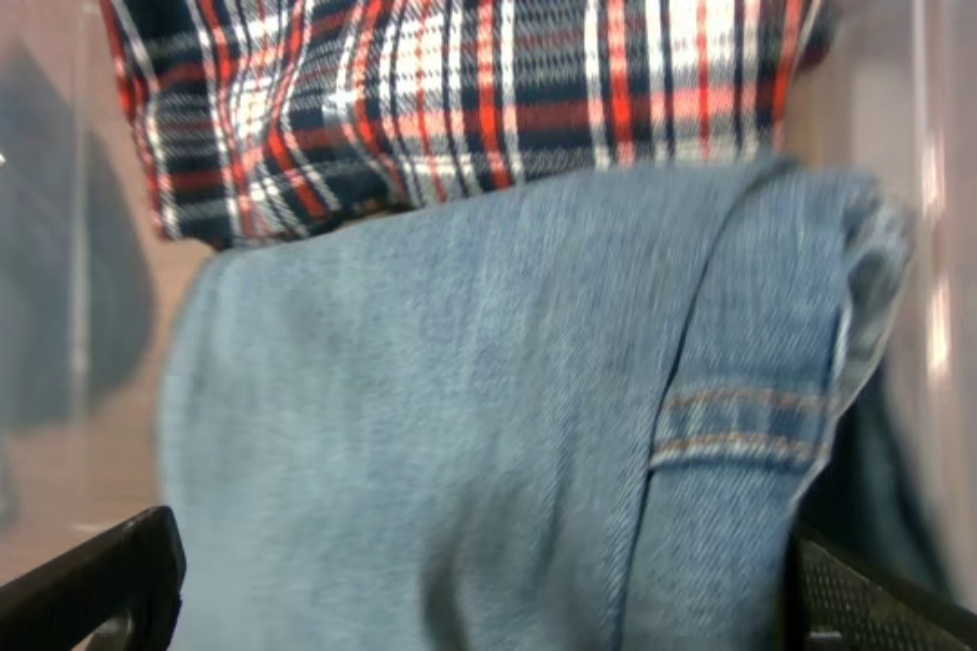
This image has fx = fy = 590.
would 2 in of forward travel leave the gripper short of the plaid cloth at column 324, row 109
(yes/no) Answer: Yes.
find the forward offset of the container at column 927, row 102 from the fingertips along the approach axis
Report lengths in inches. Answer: 5.4 in.
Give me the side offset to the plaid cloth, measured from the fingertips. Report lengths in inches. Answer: 1.8 in left.
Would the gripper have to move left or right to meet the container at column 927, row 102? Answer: Right.
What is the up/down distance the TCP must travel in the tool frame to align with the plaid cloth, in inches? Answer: 2.2 in up.
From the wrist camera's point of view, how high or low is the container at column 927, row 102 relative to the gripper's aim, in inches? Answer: 2.3 in up.
